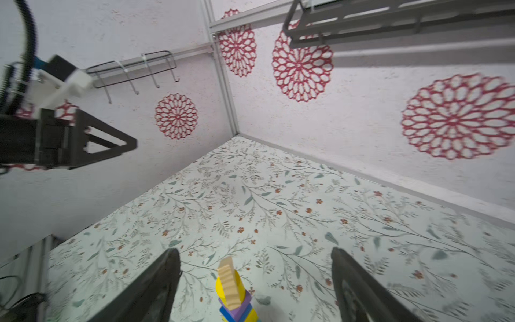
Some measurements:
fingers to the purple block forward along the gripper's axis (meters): 0.050
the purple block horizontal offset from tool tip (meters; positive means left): 0.020
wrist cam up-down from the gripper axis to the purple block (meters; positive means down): 0.159
